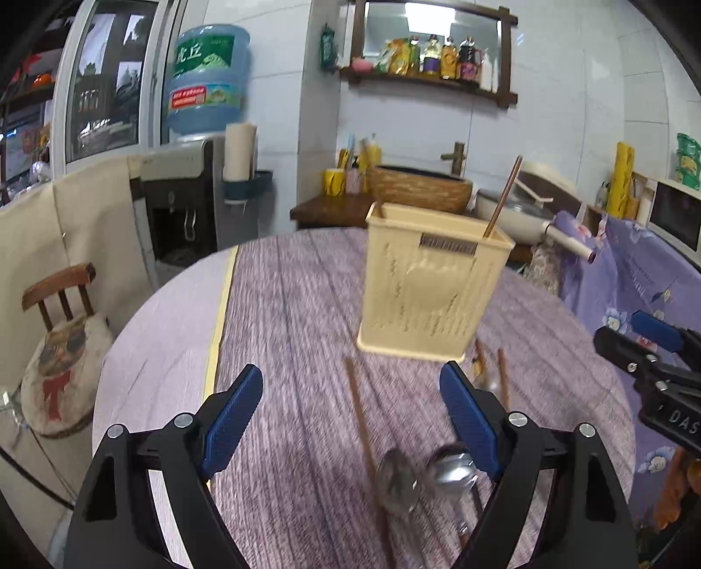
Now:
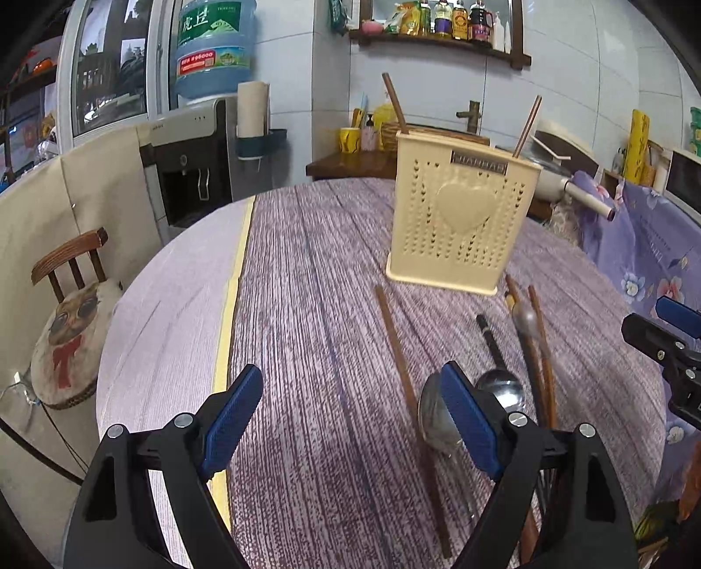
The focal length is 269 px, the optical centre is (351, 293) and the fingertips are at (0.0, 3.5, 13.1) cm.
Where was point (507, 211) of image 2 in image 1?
[475, 288]
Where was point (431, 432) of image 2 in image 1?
[388, 498]
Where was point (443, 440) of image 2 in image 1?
[399, 503]
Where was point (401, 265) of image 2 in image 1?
[371, 337]
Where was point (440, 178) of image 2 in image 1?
[409, 260]
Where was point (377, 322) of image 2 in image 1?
[345, 394]
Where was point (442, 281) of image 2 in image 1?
[410, 351]
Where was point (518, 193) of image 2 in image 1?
[487, 272]
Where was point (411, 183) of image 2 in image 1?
[382, 263]
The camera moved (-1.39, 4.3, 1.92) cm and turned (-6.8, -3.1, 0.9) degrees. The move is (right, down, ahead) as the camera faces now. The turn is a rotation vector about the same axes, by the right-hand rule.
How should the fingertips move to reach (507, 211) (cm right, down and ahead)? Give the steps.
Match in image 1: (475, 288)
Lens distortion: too large to triangulate
Depth ≈ 21.5 cm
Right of the camera ≈ 14.7 cm
Down from the camera ≈ -7.8 cm
From the fingertips = (right, down, depth) − fingertips = (14.7, -7.8, 21.5) − (0.0, 3.5, 13.1) = (14.7, -11.3, 8.4) cm
Between the fingers? no
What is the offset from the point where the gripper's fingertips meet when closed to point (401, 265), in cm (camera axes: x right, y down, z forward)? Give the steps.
Match in image 1: (371, 337)
Lens distortion: small
Corrected for the turn = (371, 337) rotated by (6.8, 3.1, -0.9) degrees = (386, 304)
Disparity in y = 304 − 265 = 39 px
Pixels from centre = 304 − 293 = 11 px
Depth = (focal length × move down − pixels from centre × move ahead) / disparity = (269 × 4.3 − 11 × 1.92) / 39 = (1156.7 − 21.12) / 39 = 1135.58 / 39 = 29.1 cm
Right of the camera = (x − centre x) × depth / focal length = (401 − 351) × 29.1 / 269 = 5.4 cm
Down from the camera = (y − centre y) × depth / focal length = (265 − 293) × 29.1 / 269 = -3.0 cm
From the fingertips = (right, down, depth) − fingertips = (5.4, -3.0, 29.1) − (0.0, 3.5, 13.1) = (5.4, -6.5, 16.0) cm
Between the fingers? no
